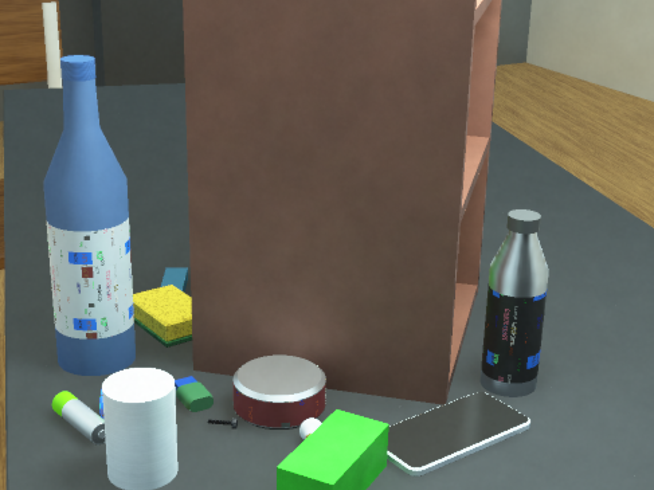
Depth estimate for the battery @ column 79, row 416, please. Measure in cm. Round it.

95

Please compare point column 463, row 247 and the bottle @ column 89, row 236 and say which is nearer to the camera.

bottle @ column 89, row 236

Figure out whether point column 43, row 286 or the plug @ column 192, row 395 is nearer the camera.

plug @ column 192, row 395

